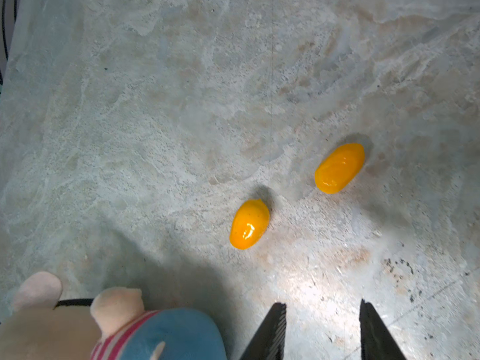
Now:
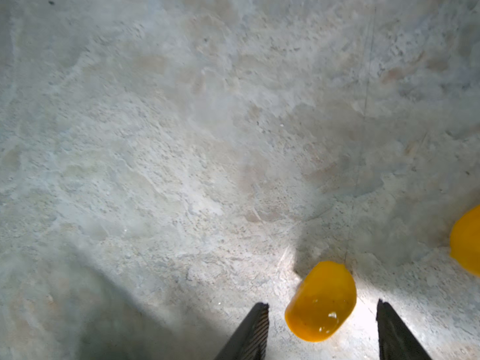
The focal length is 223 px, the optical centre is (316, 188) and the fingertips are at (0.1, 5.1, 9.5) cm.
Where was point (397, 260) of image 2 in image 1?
[296, 197]
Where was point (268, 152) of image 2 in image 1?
[221, 140]
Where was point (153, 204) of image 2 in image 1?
[156, 181]
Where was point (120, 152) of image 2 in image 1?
[138, 150]
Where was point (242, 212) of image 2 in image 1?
[208, 179]
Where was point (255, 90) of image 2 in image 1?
[214, 106]
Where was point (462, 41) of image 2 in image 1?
[315, 70]
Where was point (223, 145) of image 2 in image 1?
[197, 139]
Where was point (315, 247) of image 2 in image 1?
[249, 195]
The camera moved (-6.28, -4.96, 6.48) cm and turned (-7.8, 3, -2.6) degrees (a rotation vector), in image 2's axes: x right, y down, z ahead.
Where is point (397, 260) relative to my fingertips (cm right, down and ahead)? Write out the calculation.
In image 1: (296, 197)
Lens distortion: small
Corrected for the turn = (296, 197) rotated by (7.8, -3, 2.6) degrees = (284, 165)
Disparity in x = 284 - 397 = -113 px
Pixels from centre = 284 - 316 = -32 px
Depth = (focal length * move right - pixels from centre * move ahead) / disparity = (223 * (-6.28) - (-32) * 6.48) / (-113) = (-1400.44 - (-207.36)) / (-113) = -1193.08 / (-113) = 10.6 cm
Right of the camera: about 3.8 cm
Down from the camera: about 3.1 cm
From the fingertips = (right, down, depth) - fingertips = (3.8, 3.1, 10.6) - (0.1, 5.1, 9.5) = (3.7, -2.0, 1.1) cm
Between the fingers? no
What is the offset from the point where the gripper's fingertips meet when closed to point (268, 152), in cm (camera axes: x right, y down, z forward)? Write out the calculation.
In image 1: (221, 140)
Lens distortion: small
Corrected for the turn = (221, 140) rotated by (7.8, -3, 2.6) degrees = (206, 101)
Disparity in x = 206 - 268 = -62 px
Pixels from centre = 206 - 316 = -110 px
Depth = (focal length * move right - pixels from centre * move ahead) / disparity = (223 * (-6.28) - (-110) * 6.48) / (-62) = (-1400.44 - (-712.8)) / (-62) = -687.64 / (-62) = 11.1 cm
Right of the camera = (x - centre x) * depth / focal length = (268 - 316) * 11.1 / 223 = -2.4 cm
Down from the camera = (y - centre y) * depth / focal length = (152 - 188) * 11.1 / 223 = -1.8 cm
From the fingertips = (right, down, depth) - fingertips = (-2.4, -1.8, 11.1) - (0.1, 5.1, 9.5) = (-2.5, -6.9, 1.6) cm
Between the fingers? no
